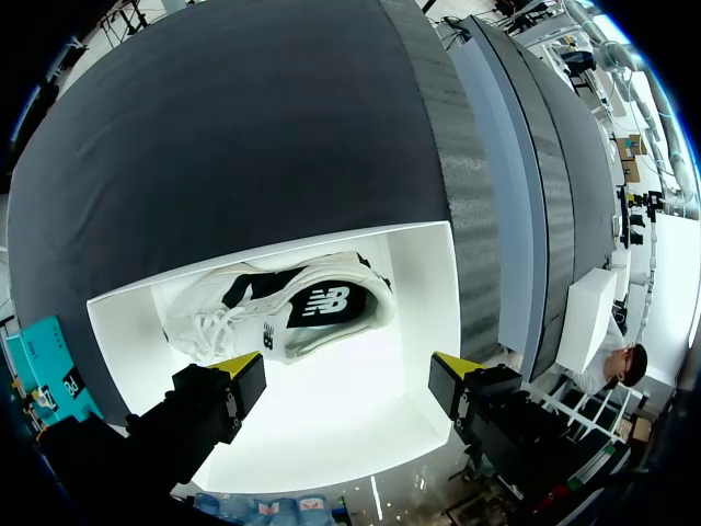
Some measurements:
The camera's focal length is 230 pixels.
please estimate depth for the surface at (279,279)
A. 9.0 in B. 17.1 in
A. 9.0 in
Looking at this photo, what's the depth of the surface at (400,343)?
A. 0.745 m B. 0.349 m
B. 0.349 m
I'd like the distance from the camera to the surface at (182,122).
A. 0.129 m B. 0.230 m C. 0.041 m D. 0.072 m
B. 0.230 m
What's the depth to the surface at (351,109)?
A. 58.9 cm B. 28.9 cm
B. 28.9 cm
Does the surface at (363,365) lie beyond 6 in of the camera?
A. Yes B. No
A. Yes
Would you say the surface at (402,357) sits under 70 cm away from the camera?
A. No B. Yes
B. Yes
